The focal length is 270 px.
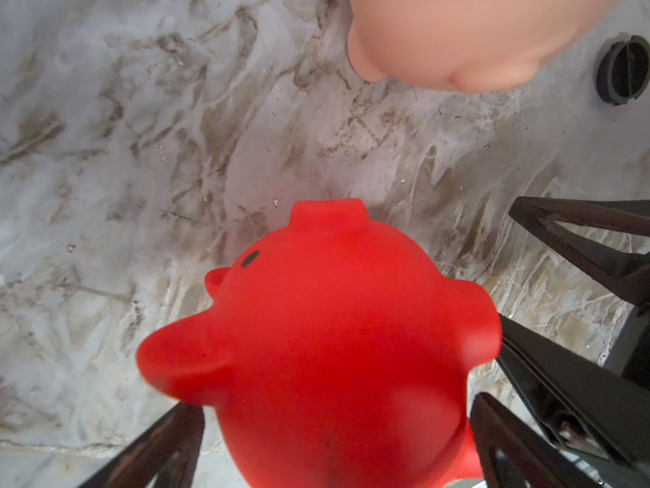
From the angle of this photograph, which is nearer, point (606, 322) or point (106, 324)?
point (106, 324)

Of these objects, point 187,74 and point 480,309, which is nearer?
point 480,309

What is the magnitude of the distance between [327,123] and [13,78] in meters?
0.136

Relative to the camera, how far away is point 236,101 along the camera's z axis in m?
0.141

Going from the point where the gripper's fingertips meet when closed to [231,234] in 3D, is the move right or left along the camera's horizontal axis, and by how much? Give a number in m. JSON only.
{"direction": "left", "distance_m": 0.056}

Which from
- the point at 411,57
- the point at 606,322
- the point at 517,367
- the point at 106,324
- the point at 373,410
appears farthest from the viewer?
the point at 606,322

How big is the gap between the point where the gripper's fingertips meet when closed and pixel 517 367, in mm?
95

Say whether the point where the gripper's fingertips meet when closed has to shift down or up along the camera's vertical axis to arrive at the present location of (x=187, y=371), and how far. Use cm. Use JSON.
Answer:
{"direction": "up", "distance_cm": 2.2}

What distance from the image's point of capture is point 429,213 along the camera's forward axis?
171 millimetres

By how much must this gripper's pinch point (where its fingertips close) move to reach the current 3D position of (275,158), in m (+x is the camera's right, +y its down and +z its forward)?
(-0.031, -0.096, 0.056)

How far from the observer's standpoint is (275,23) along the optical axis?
0.137m

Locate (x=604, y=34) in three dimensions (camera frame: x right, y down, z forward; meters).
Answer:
(0.174, -0.122, 0.166)

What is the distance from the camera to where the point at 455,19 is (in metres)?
0.081

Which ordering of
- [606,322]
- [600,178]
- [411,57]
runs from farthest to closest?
[606,322] → [600,178] → [411,57]

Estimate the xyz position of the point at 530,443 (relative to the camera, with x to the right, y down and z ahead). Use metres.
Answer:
(0.053, 0.048, 0.067)

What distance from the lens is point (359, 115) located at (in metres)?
0.152

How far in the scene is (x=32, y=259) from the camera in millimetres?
141

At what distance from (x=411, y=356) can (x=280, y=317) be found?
1.57 inches

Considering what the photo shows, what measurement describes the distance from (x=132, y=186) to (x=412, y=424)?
0.155 meters

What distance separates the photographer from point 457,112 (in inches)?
6.32

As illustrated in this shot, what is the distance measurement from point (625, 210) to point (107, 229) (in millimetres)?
237

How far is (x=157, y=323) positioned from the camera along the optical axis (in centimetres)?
15.7

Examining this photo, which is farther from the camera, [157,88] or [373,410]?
[157,88]

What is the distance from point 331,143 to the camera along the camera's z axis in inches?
6.01

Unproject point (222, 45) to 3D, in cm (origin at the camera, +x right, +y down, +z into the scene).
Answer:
(-4.8, -8.8, 13.6)

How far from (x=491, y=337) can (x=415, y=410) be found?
3.2cm

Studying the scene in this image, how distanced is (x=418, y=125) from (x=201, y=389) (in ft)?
0.518
